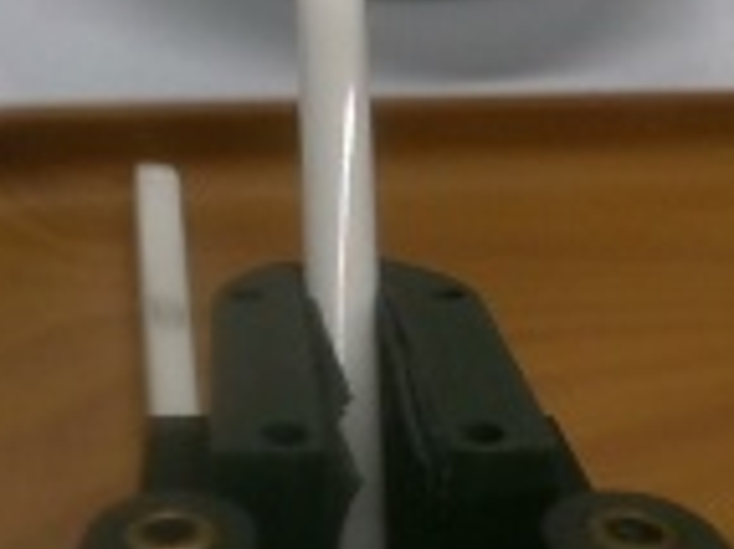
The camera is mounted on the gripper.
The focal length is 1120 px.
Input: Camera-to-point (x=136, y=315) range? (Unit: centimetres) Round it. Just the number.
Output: 16
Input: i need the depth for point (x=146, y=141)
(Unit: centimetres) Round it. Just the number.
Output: 18
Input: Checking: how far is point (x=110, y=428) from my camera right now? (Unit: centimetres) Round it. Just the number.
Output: 15
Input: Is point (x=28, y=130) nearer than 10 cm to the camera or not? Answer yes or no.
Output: No.
